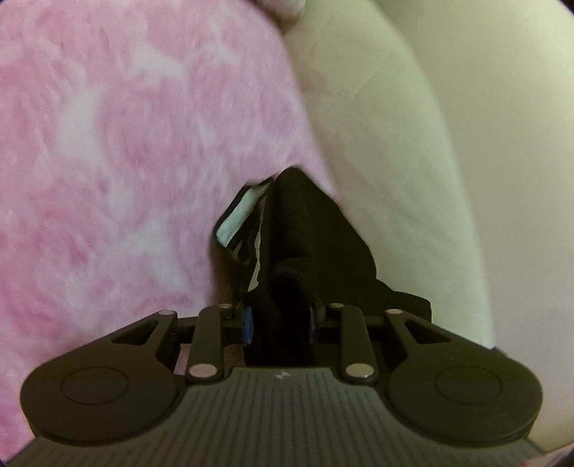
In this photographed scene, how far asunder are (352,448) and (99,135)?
0.225m

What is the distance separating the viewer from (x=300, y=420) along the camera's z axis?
4.6 centimetres

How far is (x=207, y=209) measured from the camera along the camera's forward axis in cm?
23.4

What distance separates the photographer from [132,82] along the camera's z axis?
0.187m

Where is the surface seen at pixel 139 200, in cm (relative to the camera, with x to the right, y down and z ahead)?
(-10.8, -2.6, 17.7)

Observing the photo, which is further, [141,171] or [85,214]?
[141,171]

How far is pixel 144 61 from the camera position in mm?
199

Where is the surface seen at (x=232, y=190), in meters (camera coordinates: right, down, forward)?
(-0.055, -0.045, 0.269)

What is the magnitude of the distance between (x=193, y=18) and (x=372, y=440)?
43.6 cm

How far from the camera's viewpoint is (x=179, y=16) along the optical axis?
24.6 cm

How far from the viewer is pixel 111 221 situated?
154 mm

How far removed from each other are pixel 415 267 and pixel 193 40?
52.7 centimetres

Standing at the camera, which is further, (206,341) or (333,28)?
(333,28)

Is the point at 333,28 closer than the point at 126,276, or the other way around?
the point at 126,276

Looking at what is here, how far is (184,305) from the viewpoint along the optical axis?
0.188 m

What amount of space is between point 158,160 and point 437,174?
48.8 cm

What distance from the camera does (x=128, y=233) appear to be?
164 millimetres

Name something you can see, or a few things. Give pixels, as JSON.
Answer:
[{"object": "pale sewn-in tag", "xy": [237, 216]}]
